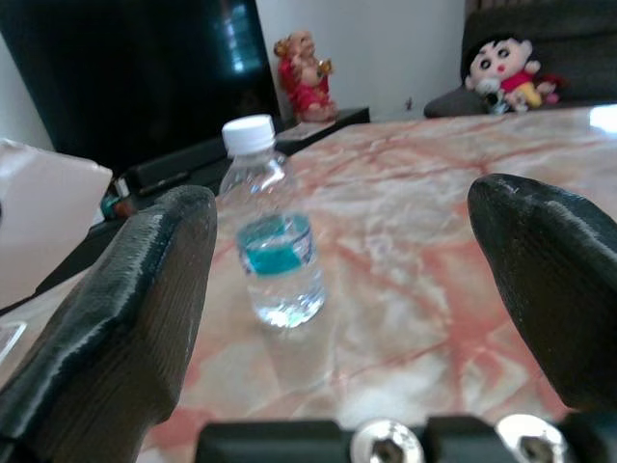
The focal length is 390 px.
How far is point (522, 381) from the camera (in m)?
0.197
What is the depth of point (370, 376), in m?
0.219
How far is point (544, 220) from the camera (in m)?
0.070
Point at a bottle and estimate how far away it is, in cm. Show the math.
Pixel: (260, 202)
Endpoints: (230, 123), (301, 322)
Size in the image = √((301 - 230)² + (322 - 123)²) = 211 px
Physical size ≈ 13.9 cm
Depth = focal length × physical size / size in the image = 390 × 13.9 / 211 = 25.7 cm
